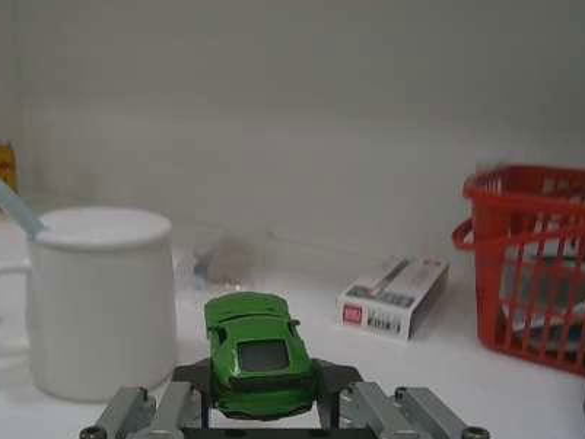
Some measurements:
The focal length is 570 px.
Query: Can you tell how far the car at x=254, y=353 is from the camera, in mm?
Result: 201 mm, roughly.
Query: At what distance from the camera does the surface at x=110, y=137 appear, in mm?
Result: I'd estimate 772 mm.
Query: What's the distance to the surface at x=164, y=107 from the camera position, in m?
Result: The camera is 0.717 m from the surface at x=164, y=107.
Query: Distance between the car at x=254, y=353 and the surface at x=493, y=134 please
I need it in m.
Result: I'd say 0.407 m.
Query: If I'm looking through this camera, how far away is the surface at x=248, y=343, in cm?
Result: Roughly 20.6 cm.
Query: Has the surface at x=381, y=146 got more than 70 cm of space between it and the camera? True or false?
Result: false
